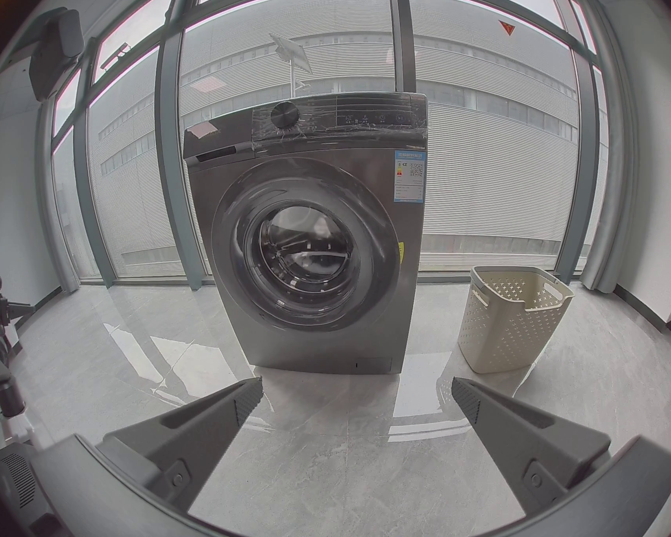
**Question:** How far away does the washing machine seen at <312, 228> sit from the point where this was shot?
**Answer:** Roughly 0.510 m from the viewpoint.

**Question:** How far into the scene is pixel <374, 331>, counting from the camera?
**Answer:** That's 0.586 m.

**Question:** Give me the depth of pixel <325, 458>.
**Answer:** I'd estimate 0.434 m.

**Question:** Tell me which of pixel <496, 196> and pixel <282, 287> is more distant from the lens.
**Answer:** My answer is pixel <496, 196>.

**Question:** Quick one: depth of pixel <412, 318>?
**Answer:** It's 0.967 m away.

**Question:** How far does the camera sit from pixel <222, 119>?
**Answer:** Around 0.387 m.

**Question:** How far back from the lens is pixel <325, 463>?
**Answer:** It's 0.423 m away.

**Question:** Find the real distance, not the image one, between pixel <496, 196> and the washing machine seen at <312, 228>.
**Answer:** I get 1.260 m.

